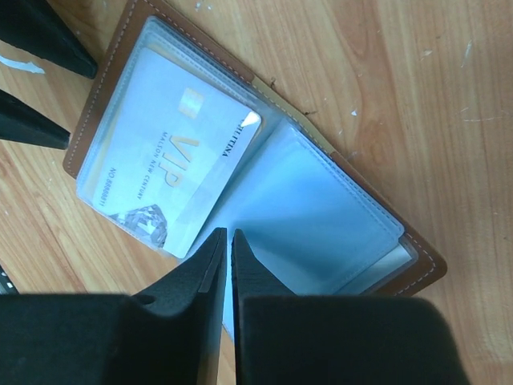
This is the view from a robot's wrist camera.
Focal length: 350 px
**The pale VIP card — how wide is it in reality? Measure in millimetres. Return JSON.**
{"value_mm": 56}

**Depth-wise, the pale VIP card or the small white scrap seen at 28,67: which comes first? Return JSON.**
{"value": "pale VIP card"}

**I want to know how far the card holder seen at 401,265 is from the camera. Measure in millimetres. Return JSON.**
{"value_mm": 129}

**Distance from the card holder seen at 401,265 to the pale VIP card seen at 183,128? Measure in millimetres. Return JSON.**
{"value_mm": 99}

